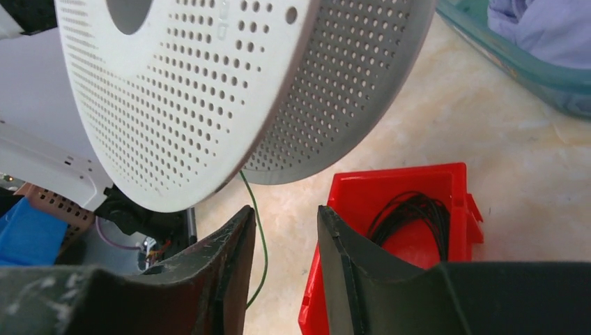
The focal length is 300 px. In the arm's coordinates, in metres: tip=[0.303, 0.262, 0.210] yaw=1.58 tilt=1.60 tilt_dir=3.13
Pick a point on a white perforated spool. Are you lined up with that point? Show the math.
White perforated spool: at (181, 84)
Going straight down, the gripper lands at: (287, 211)
Offset right in the image: about 0.010 m (measured in the arm's xy plane; from this camera angle, the point appears left of the landing spot)
Offset up in the image: about 0.002 m
Image right, in the arm's axes = (cos(yaw), sin(yaw)) = (cos(1.58), sin(1.58)) = (-0.009, 1.000)
Image up, in the arm's axes = (-sin(yaw), cos(yaw)) = (-1.000, -0.009)
Move = offset right * image right + offset up * image up = 0.010 * (-0.009, 1.000) + 0.002 * (-1.000, -0.009) = (-0.002, 0.010) m
Target = tip + move = (0.303, 0.262) + (-0.002, 0.010) = (0.301, 0.272) m
Distance to move = sqrt((-0.002)^2 + 0.010^2) = 0.010 m
Lined up (within 0.02 m)? 0.010 < 0.02, so yes
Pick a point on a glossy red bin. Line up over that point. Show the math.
Glossy red bin: at (362, 190)
Going straight down, the gripper lands at: (287, 211)
Offset right in the image: about -0.001 m
Offset up in the image: about 0.097 m
Image right, in the arm's axes = (cos(yaw), sin(yaw)) = (cos(1.58), sin(1.58)) = (-0.009, 1.000)
Image up, in the arm's axes = (-sin(yaw), cos(yaw)) = (-1.000, -0.009)
Move = offset right * image right + offset up * image up = -0.001 * (-0.009, 1.000) + 0.097 * (-1.000, -0.009) = (-0.097, -0.002) m
Target = tip + move = (0.303, 0.262) + (-0.097, -0.002) = (0.206, 0.260) m
Distance to move = sqrt((-0.097)^2 + (-0.002)^2) = 0.097 m
Already lined up (within 0.02 m)? 0.097 >= 0.02, so no
